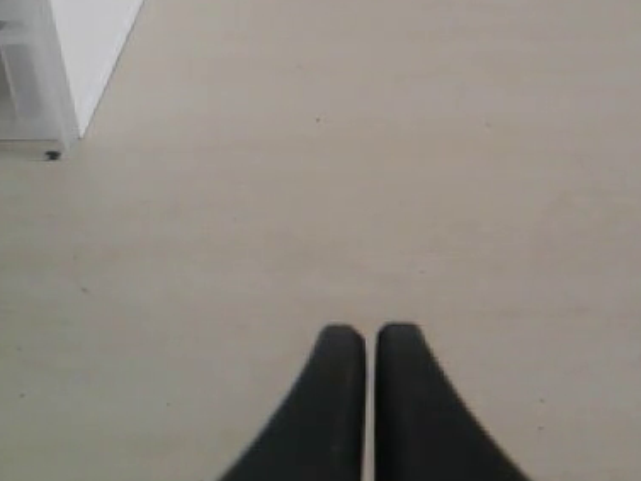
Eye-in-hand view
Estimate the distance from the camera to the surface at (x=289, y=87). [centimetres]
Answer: Around 53.1 cm
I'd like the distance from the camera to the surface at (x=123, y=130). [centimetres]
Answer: Around 49.7 cm
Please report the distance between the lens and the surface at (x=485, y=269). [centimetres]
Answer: Around 39.6 cm
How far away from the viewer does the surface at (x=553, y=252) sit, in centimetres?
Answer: Around 40.3 cm
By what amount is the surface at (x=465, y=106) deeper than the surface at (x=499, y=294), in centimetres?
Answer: Around 12.5 cm
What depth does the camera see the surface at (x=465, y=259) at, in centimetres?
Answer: Around 40.1 cm
